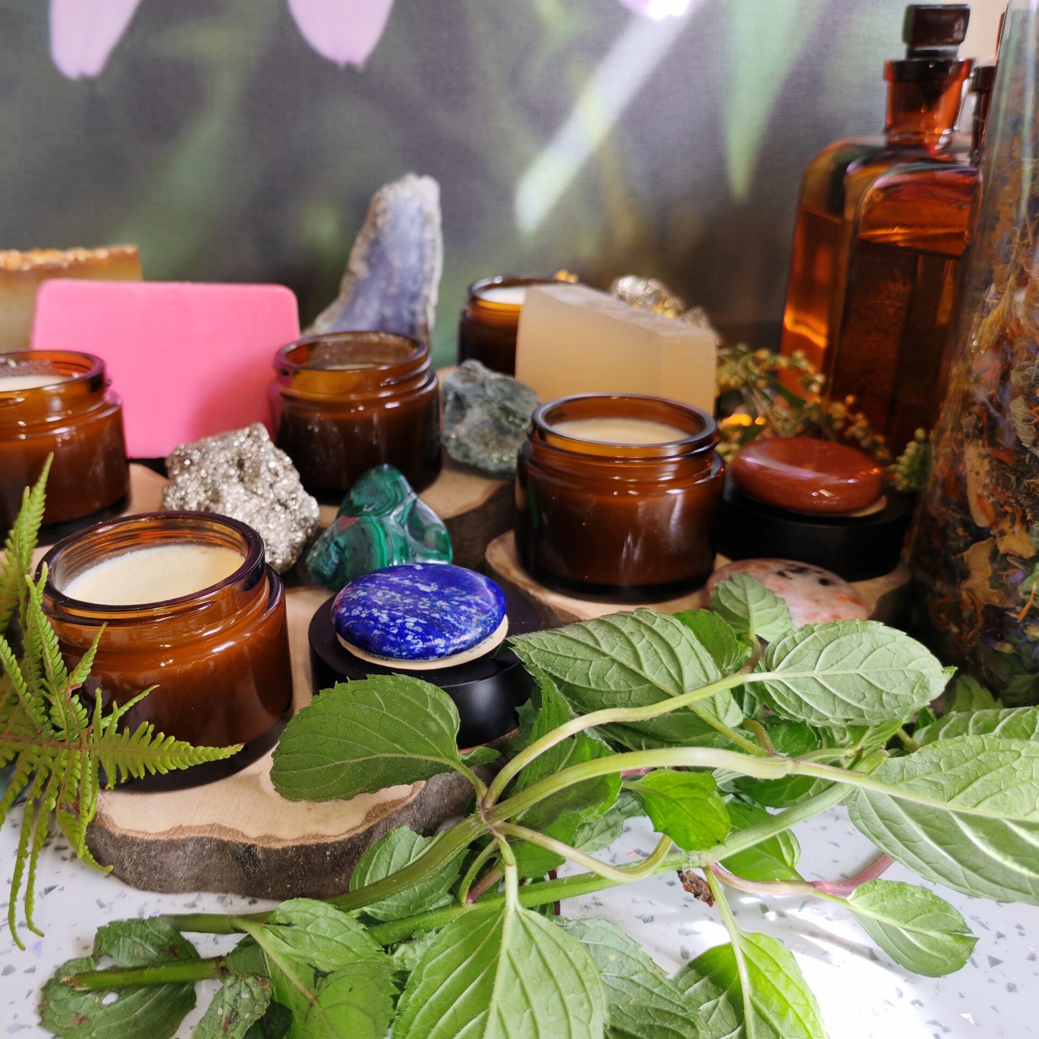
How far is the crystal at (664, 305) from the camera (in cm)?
41.7
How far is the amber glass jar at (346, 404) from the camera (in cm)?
36.2
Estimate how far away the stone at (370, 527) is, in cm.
31.5
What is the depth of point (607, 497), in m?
0.28
